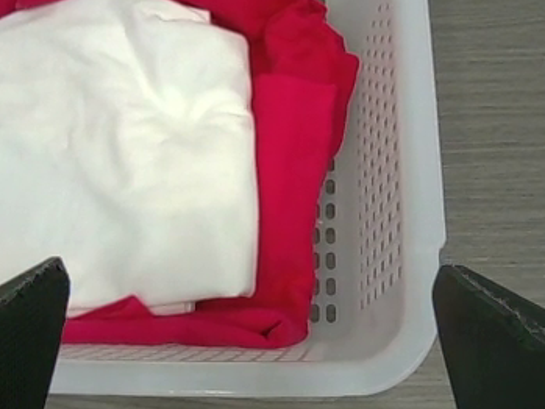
[request] camera-to-point at (473,103) minus camera-to-white folded cloth @ (99,152)?
[reply] 55 millimeters.
[request] What's the depth of the white basket @ (394,341) in this frame?
[reply] 245 millimeters.
[request] What is the Euclidean distance between the red shirt @ (292,122) and the white basket @ (394,341)?
[reply] 150 millimeters.
[request] I'm trying to figure out if the point at (10,289) or the red shirt @ (292,122) is closer to the camera. Which?
[reply] The point at (10,289).
